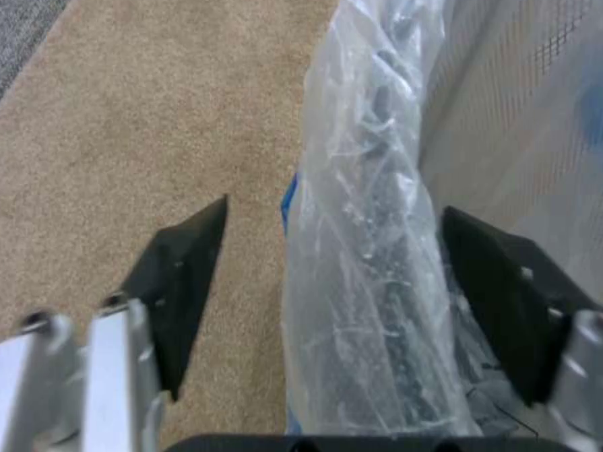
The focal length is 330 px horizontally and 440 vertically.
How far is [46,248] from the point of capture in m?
0.314

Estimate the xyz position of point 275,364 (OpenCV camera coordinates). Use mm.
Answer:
(-23, 96, 302)

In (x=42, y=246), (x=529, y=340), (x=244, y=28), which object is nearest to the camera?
(x=529, y=340)

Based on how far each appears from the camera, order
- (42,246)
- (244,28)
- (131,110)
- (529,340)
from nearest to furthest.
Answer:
(529,340)
(42,246)
(131,110)
(244,28)

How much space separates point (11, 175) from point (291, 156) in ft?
0.935

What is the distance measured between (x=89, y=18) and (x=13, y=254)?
230 mm

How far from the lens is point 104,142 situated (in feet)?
1.152

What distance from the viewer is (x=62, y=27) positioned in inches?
15.57

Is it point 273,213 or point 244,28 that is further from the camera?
point 244,28

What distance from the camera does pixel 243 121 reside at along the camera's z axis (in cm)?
37.0

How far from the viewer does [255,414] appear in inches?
11.44

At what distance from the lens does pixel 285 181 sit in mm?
353

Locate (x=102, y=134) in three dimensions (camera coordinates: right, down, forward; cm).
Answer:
(-21.3, -7.4, 35.4)

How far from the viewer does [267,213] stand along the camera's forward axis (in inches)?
13.38

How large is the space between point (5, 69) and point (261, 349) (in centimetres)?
38.7

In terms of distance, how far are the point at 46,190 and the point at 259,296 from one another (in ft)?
0.756

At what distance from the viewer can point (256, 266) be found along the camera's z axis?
32.3 centimetres

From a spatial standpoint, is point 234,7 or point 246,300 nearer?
point 246,300

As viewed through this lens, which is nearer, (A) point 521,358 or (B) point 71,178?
(A) point 521,358

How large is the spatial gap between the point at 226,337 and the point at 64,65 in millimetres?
306

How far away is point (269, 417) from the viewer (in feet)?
0.954

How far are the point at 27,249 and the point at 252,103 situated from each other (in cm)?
24.7

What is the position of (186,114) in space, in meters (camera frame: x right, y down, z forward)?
(-0.128, -0.094, 0.369)
